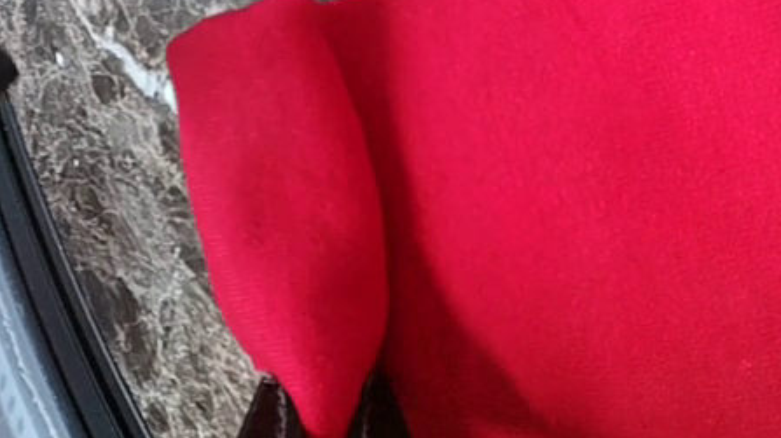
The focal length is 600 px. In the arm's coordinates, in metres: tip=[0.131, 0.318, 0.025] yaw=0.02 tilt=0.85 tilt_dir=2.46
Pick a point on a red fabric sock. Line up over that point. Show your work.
Red fabric sock: pixel (572, 168)
Going straight down, the gripper lands at: (324, 401)
Gap right in the picture ≈ 0.029 m
Gap up in the picture ≈ 0.033 m
Picture right, in the arm's axes = (cos(yaw), sin(yaw)) = (cos(0.02), sin(0.02)) = (1.000, 0.020)
Picture up, in the arm's axes = (-sin(yaw), cos(yaw)) = (-0.020, 1.000)
Move = gap right × picture right + gap up × picture up = 0.029 × (1.000, 0.020) + 0.033 × (-0.020, 1.000) = (0.028, 0.034) m
Target = tip + move = (0.131, 0.318) + (0.028, 0.034) = (0.159, 0.352) m
Length of the move = √(0.028² + 0.034²) = 0.044 m
Already lined up (within 0.02 m)? 0.044 ≥ 0.02, so no
